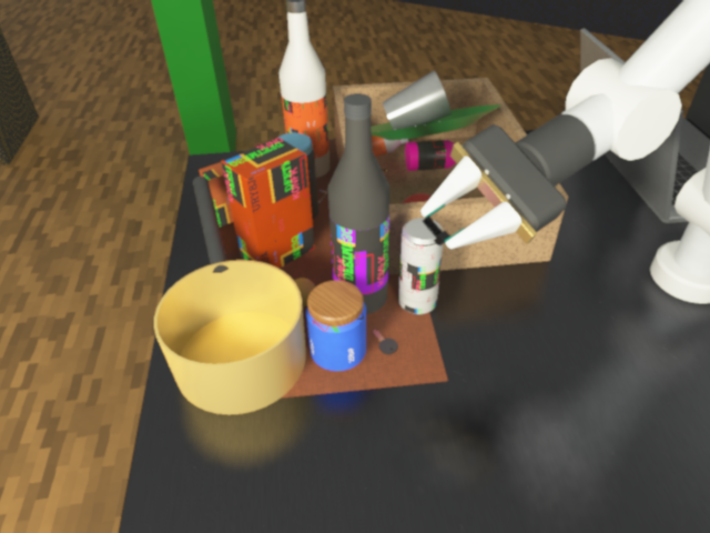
[INFO] the bottle near [428, 154] distance to camera: 100.6 centimetres
[INFO] 3D distance between the key near [386, 343] and the pot near [231, 327]: 21.2 centimetres
[INFO] range offset point [321, 99] behind point [328, 354]: 26.6 centimetres
[INFO] distance from camera to the pot near [231, 327]: 76.1 centimetres
[INFO] the bottle near [428, 154] to point [321, 99] straight line: 21.6 centimetres
[INFO] point [428, 152] → point [560, 463] length: 58.9 centimetres
